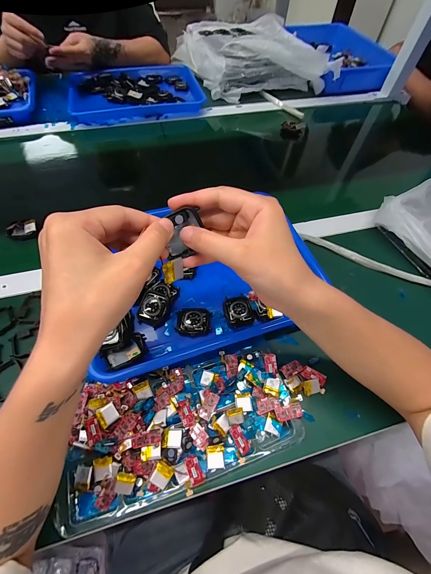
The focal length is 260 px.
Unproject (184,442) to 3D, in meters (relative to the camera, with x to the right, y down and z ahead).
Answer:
(-0.034, 0.168, 0.285)

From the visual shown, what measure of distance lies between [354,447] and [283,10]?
2.156 meters

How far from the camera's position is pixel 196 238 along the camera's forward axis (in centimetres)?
20.6

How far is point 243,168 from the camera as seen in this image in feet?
7.426

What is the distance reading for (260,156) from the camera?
2.165m

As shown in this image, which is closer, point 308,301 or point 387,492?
point 308,301

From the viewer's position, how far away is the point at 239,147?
213.4cm

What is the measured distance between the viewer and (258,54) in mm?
654

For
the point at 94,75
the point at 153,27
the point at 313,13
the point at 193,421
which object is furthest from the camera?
the point at 313,13

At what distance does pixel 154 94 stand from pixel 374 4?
117.4 cm

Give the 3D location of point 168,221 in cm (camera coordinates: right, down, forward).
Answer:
(-3.6, -5.1, 20.6)

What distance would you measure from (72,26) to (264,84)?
60.5 centimetres

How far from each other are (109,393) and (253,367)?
6.72 inches

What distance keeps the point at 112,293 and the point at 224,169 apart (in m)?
2.332

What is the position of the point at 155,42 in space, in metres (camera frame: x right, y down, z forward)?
(-0.171, -0.703, 0.758)

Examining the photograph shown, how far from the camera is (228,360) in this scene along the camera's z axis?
1.078 feet

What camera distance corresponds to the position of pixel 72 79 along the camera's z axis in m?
0.677

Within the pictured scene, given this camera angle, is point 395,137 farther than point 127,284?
Yes

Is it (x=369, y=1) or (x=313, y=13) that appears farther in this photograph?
(x=313, y=13)

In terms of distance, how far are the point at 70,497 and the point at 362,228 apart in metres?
0.562

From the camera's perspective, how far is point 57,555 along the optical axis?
0.619 m

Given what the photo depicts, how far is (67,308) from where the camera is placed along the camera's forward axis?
15.4 cm

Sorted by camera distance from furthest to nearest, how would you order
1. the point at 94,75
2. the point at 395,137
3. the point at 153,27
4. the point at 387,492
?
1. the point at 395,137
2. the point at 153,27
3. the point at 94,75
4. the point at 387,492
